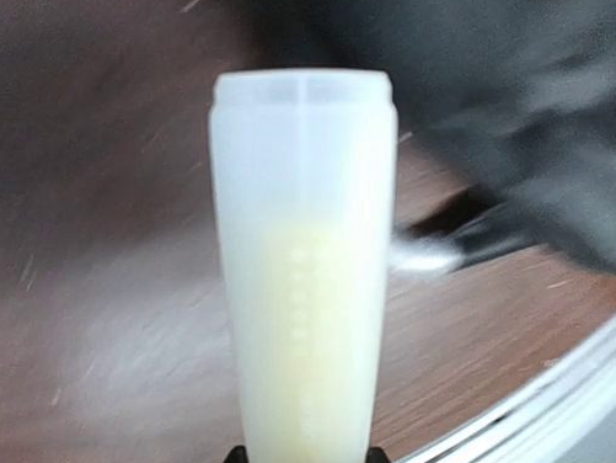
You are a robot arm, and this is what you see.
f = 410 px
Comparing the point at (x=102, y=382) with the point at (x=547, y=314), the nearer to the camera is the point at (x=102, y=382).
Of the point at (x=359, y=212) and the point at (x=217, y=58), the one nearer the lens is the point at (x=359, y=212).
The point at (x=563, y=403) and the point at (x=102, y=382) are 36.7 cm apart.
